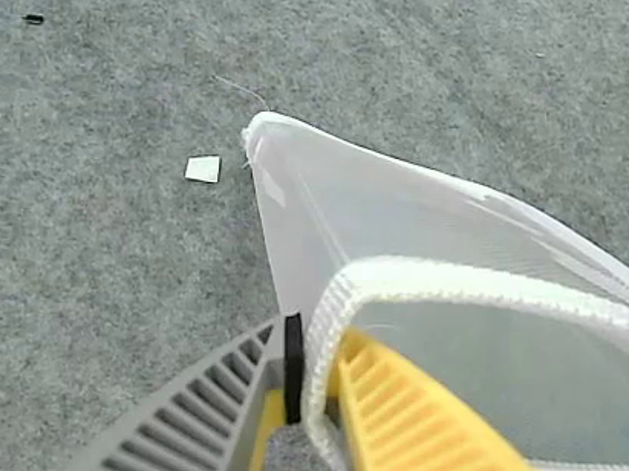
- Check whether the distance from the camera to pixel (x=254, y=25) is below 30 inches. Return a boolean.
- true
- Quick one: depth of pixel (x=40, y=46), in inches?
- 13 inches
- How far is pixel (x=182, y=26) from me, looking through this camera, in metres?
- 0.33 metres
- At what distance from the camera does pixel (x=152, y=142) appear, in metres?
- 0.32 metres
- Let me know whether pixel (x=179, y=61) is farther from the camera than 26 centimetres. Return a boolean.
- true
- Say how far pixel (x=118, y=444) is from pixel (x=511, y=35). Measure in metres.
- 0.32 metres
